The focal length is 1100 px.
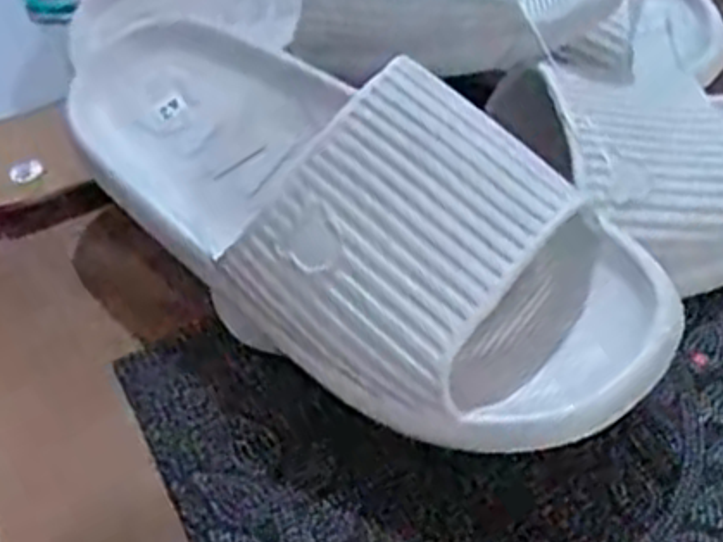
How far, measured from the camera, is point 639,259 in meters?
0.40

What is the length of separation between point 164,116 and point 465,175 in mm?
153

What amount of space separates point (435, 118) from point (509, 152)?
29 mm

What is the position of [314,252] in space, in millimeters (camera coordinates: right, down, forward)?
(-16, -6, 386)

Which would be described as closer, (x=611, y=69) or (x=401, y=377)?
(x=401, y=377)

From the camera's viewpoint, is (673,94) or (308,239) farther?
(673,94)

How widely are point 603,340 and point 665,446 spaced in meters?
0.06

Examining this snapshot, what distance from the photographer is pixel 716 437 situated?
41.4cm

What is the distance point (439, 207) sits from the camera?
1.257 ft

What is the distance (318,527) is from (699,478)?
0.464 ft

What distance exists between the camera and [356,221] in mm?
382

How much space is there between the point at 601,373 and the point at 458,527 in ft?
0.25

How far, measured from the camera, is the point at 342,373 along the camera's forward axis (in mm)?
392

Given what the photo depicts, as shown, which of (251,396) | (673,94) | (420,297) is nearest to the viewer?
(420,297)

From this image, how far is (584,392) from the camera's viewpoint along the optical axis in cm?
37.8

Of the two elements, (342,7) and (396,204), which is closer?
(396,204)

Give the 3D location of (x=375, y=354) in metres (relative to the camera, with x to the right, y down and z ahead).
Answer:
(0.005, 0.029, 0.383)

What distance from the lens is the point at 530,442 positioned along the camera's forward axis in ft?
1.25

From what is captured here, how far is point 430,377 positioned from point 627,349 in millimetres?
69

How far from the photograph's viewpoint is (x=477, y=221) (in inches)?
15.11

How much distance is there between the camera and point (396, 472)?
41.0 centimetres

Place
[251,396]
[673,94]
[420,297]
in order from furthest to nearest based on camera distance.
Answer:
[673,94] > [251,396] > [420,297]

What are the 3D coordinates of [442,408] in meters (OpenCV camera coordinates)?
(0.028, 0.047, 0.380)
